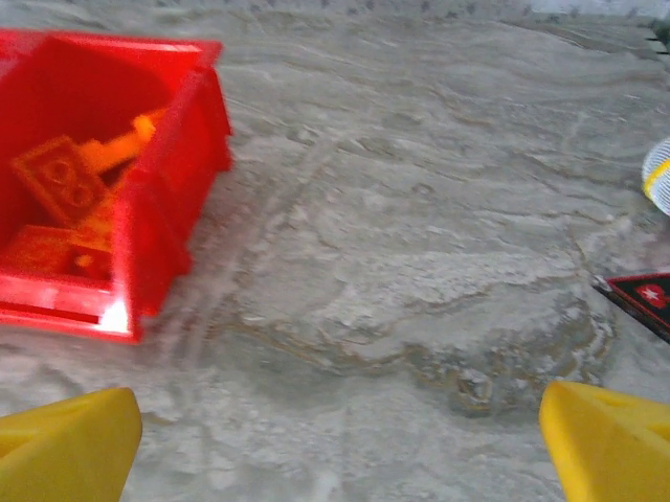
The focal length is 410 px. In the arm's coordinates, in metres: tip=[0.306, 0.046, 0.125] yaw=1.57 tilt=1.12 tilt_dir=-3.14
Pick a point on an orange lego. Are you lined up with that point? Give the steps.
Orange lego: pixel (52, 169)
Spot straight below the gripper: (344, 487)
Offset right in the image ≈ -0.168 m
Offset up in the image ≈ 0.160 m
Image right, in the arm's axes = (cos(yaw), sin(yaw)) = (cos(1.57), sin(1.57)) = (0.001, 1.000)
Image up, in the arm's axes = (-sin(yaw), cos(yaw)) = (-1.000, 0.001)
Move = offset right × image right + offset up × image up = -0.168 × (0.001, 1.000) + 0.160 × (-1.000, 0.001) = (-0.160, -0.168) m
New position = tip + move = (0.306, 0.046) + (-0.160, -0.168) = (0.146, -0.122) m
Distance to move = √((-0.160)² + (-0.168)²) = 0.232 m
Lined up (within 0.02 m)? 0.232 ≥ 0.02, so no
